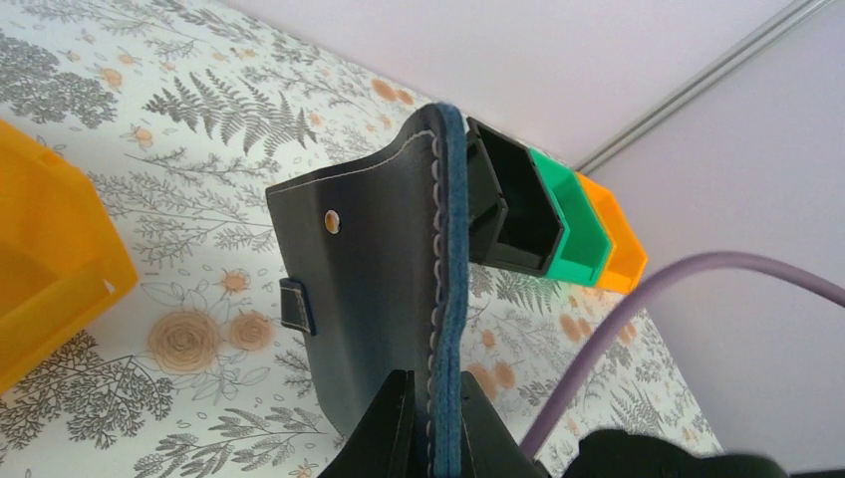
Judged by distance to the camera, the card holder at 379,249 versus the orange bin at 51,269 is closer.
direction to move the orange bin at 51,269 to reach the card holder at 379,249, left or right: right
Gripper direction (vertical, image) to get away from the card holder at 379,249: down.
